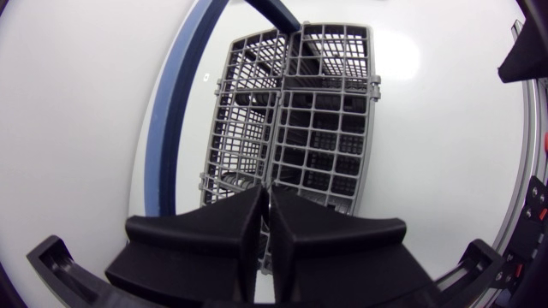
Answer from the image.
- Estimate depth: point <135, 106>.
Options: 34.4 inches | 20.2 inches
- 20.2 inches
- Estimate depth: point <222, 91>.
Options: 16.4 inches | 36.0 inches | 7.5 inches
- 7.5 inches
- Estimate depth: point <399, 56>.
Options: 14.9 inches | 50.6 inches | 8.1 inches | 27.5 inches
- 8.1 inches
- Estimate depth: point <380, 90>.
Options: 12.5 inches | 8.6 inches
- 8.6 inches
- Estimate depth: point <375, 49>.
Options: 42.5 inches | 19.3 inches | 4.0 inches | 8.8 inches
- 8.8 inches
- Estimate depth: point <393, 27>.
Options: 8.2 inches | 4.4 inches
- 8.2 inches
